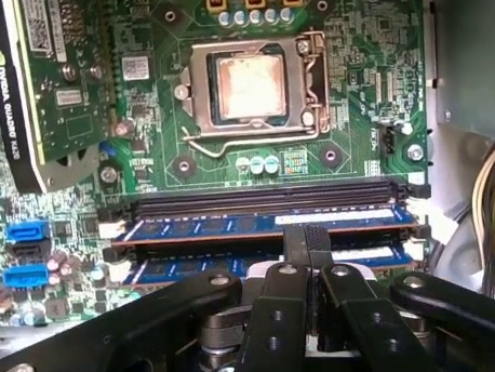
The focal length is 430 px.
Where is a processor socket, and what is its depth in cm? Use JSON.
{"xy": [250, 89], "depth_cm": 20.9}
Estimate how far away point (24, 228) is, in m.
0.21
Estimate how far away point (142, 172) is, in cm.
21.8
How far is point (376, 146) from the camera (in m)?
0.22
